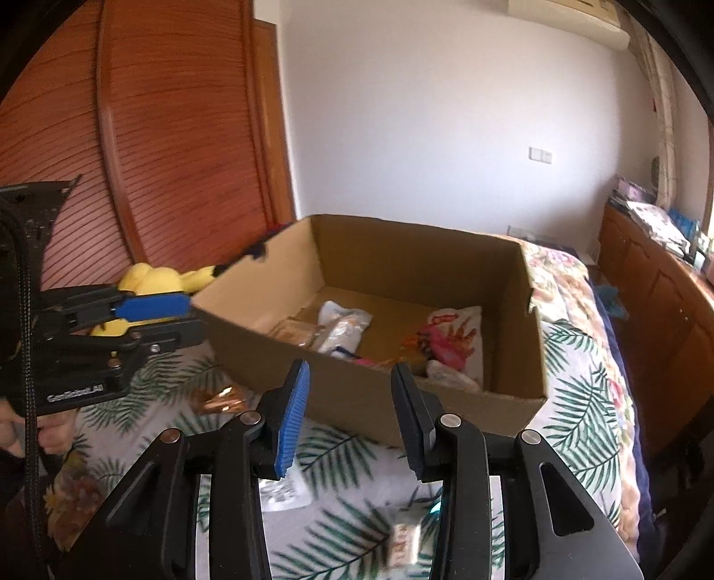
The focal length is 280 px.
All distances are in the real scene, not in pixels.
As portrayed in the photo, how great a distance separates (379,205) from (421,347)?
6.397 ft

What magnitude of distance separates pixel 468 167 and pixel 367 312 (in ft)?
5.681

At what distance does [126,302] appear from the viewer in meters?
0.145

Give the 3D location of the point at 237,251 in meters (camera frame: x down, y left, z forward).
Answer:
(-0.194, 0.497, 1.130)

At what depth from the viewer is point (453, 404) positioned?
0.151 meters

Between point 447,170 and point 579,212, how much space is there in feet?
3.432

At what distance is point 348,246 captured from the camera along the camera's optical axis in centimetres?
40.0

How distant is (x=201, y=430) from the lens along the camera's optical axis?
0.804 feet

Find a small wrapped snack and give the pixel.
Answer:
[404, 541]

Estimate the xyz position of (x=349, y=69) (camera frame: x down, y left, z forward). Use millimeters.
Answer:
(-1647, 5, 1499)

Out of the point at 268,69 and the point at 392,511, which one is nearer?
the point at 392,511

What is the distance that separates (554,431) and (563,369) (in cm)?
9.7

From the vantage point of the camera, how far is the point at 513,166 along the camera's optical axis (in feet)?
4.834

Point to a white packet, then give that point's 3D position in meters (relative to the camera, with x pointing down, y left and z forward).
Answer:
(285,490), at (0.174, 0.057, 0.196)

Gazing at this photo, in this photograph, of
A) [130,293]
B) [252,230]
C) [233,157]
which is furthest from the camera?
[252,230]

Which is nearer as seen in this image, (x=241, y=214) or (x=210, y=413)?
(x=210, y=413)

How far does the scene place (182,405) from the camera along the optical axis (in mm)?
270

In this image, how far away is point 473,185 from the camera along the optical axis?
168.6 centimetres

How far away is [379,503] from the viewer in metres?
0.184
